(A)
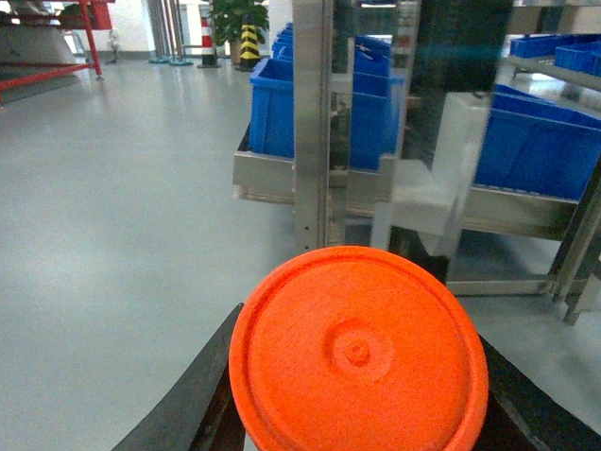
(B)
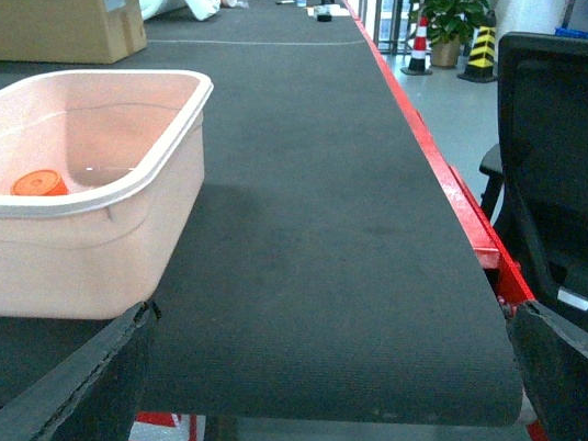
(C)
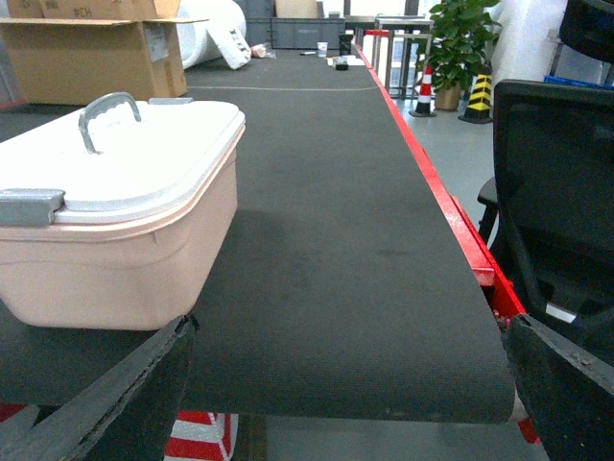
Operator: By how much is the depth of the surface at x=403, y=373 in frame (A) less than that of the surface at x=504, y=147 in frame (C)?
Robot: 31.4 inches.
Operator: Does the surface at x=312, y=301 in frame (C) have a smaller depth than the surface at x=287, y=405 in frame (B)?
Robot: No.
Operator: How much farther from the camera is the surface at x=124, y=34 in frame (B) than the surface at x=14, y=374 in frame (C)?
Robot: 35.7 inches.
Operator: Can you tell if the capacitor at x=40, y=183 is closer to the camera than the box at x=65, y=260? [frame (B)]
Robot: No.
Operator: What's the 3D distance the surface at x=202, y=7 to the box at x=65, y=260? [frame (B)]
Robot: 74.0 inches.
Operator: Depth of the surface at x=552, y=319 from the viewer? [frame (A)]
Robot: 36.0 inches.
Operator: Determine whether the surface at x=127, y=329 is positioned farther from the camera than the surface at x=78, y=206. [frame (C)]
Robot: Yes.
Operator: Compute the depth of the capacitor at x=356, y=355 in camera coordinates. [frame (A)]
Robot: 2.6 inches.
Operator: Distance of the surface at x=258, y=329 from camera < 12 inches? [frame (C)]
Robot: No.
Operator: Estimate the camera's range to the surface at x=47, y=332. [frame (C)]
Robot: 15.4 inches.
